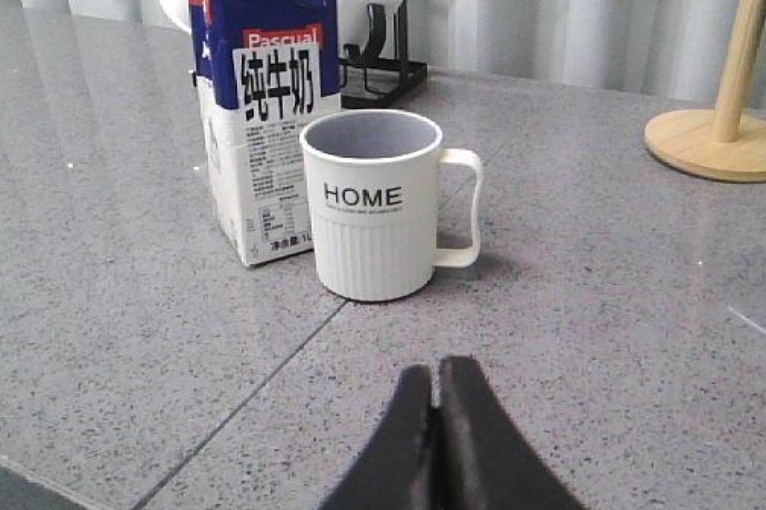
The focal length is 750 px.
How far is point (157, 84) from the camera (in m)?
0.814
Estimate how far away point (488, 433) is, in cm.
9.0
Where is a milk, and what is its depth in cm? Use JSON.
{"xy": [262, 96], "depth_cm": 43.6}
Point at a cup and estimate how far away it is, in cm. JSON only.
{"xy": [376, 210], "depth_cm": 41.9}
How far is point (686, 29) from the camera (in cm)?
76.8
